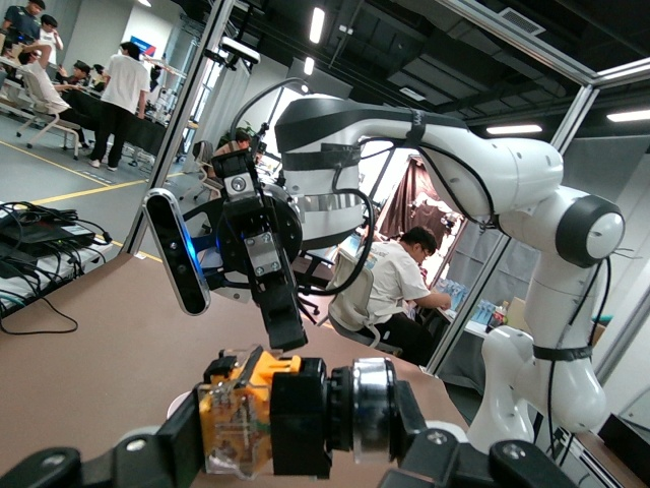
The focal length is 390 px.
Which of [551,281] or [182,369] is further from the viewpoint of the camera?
[182,369]

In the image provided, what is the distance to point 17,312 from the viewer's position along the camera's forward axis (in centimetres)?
82.0

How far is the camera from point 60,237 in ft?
3.662

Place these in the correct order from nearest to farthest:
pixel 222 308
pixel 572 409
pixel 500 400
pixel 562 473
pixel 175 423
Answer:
pixel 562 473 < pixel 175 423 < pixel 572 409 < pixel 500 400 < pixel 222 308

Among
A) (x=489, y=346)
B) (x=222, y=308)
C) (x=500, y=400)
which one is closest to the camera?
(x=500, y=400)

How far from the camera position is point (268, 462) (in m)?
0.138

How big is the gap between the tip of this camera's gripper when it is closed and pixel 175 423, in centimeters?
5.6

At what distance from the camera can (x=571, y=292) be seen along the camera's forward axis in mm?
679

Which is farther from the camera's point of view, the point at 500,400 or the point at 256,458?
the point at 500,400

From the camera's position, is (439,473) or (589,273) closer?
(439,473)

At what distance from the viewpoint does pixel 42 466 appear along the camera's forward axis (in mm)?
100

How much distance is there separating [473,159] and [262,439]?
19.84 inches

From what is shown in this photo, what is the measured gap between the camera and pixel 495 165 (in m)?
0.552

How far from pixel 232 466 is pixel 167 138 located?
4.107 ft

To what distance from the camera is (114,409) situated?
2.286ft

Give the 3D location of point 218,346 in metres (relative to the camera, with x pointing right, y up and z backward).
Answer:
(-0.290, -0.259, -1.043)

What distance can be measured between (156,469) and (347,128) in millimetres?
431

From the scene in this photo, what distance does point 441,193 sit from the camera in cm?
60.8

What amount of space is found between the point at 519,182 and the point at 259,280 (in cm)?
42.2

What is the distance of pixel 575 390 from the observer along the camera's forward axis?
71.8 cm

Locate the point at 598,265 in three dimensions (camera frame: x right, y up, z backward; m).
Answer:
(0.447, -0.029, -0.645)

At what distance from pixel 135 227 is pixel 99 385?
0.716 m

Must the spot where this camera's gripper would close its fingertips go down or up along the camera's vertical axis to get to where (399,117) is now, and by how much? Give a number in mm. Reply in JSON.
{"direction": "up", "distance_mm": 232}

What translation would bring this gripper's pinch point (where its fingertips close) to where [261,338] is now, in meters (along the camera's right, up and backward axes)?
(-0.191, -0.209, -1.026)

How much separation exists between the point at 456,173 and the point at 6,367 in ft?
2.674

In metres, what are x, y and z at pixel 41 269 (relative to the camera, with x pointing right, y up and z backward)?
(-0.711, -0.053, -0.966)

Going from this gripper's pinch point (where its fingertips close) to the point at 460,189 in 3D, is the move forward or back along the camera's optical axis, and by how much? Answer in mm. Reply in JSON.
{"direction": "forward", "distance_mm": 399}
